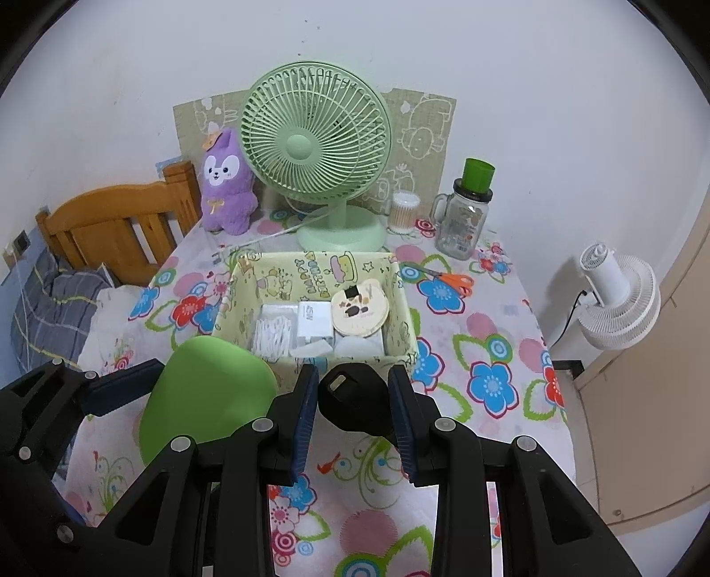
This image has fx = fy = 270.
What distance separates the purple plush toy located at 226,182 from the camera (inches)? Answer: I'd estimate 17.7 in.
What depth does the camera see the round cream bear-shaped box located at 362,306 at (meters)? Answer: Looks like 0.332 m.
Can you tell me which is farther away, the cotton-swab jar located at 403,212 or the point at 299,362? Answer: the cotton-swab jar located at 403,212
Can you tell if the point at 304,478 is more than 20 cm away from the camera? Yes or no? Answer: Yes.
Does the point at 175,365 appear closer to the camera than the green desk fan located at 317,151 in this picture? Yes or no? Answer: Yes.
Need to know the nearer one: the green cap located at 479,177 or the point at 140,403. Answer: Should be the point at 140,403.
